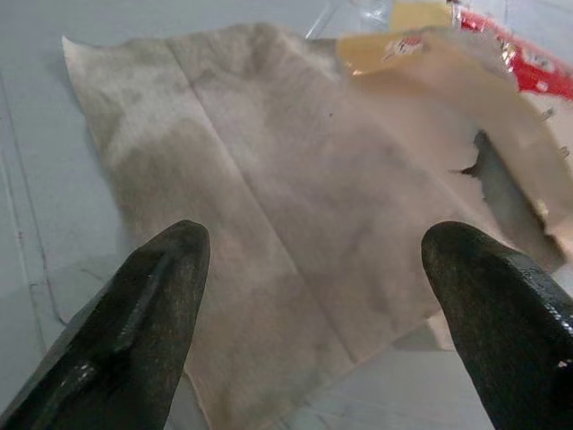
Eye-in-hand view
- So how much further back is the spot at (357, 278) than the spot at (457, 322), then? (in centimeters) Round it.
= 3
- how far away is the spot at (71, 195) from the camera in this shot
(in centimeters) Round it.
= 12
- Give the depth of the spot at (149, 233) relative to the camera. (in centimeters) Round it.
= 12
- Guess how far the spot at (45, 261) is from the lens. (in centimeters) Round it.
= 11
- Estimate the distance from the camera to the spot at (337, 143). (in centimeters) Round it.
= 14
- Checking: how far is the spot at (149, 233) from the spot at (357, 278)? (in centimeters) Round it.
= 7
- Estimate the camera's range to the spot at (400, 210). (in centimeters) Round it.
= 12
